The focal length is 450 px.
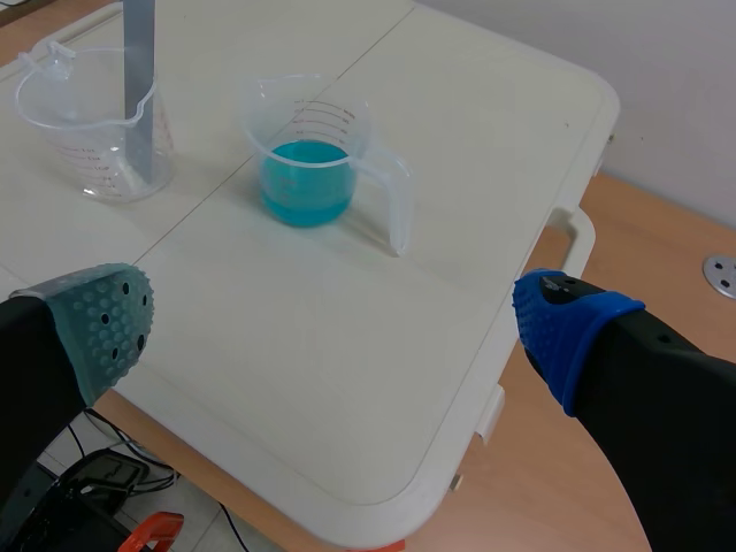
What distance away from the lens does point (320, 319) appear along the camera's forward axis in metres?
0.325

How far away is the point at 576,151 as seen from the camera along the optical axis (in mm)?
435

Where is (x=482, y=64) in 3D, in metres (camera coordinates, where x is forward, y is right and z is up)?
(0.496, 0.119, 0.231)

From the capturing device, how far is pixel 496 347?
1.061 feet

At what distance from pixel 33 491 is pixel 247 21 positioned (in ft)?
1.708

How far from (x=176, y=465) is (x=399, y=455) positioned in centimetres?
14.0

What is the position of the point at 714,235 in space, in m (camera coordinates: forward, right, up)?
(0.677, 0.518, 0.058)

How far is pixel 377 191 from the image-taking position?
1.278 ft

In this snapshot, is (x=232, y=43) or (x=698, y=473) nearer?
(x=698, y=473)

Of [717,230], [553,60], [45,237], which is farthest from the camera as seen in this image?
[717,230]

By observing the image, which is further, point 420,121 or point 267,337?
point 420,121

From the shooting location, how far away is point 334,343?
316 millimetres

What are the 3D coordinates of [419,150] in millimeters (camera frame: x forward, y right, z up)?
(420, 41, 115)

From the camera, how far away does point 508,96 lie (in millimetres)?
471

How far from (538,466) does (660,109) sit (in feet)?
1.686

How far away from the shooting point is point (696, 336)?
1.919 feet

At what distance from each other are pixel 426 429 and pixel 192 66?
417 millimetres

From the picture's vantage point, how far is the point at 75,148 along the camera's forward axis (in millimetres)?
304

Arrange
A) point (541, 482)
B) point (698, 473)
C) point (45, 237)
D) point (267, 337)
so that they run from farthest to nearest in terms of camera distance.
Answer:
point (541, 482) → point (45, 237) → point (267, 337) → point (698, 473)

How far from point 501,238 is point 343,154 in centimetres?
14.9

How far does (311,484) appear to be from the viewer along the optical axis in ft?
0.875

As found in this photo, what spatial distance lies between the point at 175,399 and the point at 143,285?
0.684ft

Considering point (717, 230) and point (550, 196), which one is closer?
point (550, 196)
